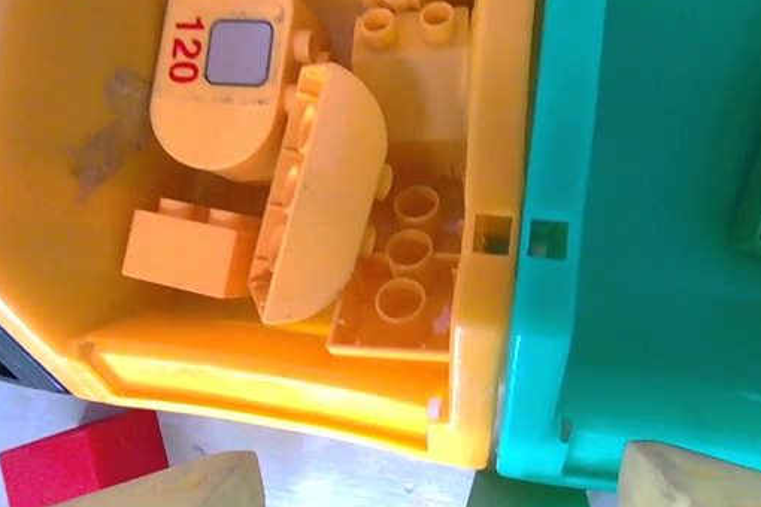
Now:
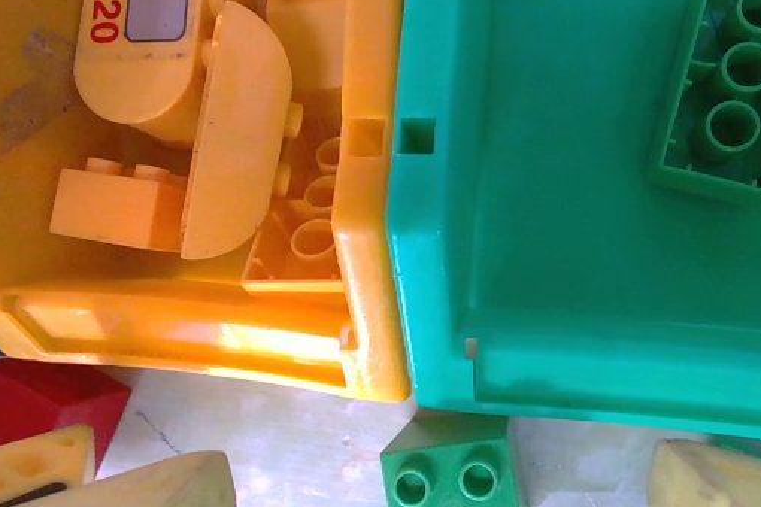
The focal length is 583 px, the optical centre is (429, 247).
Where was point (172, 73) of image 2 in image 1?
[252, 120]
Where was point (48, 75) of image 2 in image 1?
[125, 115]
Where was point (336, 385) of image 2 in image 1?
[416, 448]
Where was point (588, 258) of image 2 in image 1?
[666, 321]
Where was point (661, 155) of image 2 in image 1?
[757, 230]
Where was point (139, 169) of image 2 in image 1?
[214, 213]
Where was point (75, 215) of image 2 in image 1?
[149, 259]
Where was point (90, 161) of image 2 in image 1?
[163, 202]
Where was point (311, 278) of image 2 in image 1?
[399, 346]
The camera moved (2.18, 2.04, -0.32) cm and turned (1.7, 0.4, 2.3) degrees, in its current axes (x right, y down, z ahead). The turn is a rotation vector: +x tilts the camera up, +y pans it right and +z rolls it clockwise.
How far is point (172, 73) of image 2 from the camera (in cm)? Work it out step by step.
In image 1: (252, 120)
Lens distortion: small
Corrected for the turn = (252, 120) rotated by (-1.7, -0.4, -2.3) degrees = (244, 145)
Parallax in x = 244 − 172 = 72 px
Pixels from centre = 244 − 429 = -185 px
Depth = (focal length × move right − pixels from centre × move ahead) ÷ parallax = (583 × 2.18 − (-185) × (-0.32)) ÷ 72 = (1270.94 − 59.2) ÷ 72 = 1211.74 ÷ 72 = 16.8 cm
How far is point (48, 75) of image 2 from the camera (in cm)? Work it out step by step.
In image 1: (125, 115)
Lens distortion: small
Corrected for the turn = (125, 115) rotated by (-1.7, -0.4, -2.3) degrees = (117, 145)
Parallax in y = 145 − 75 = 70 px
Pixels from centre = 145 − 247 = -102 px
Depth = (focal length × move down − pixels from centre × move ahead) ÷ parallax = (583 × 2.04 − (-102) × (-0.32)) ÷ 70 = (1189.32 − 32.64) ÷ 70 = 1156.68 ÷ 70 = 16.5 cm
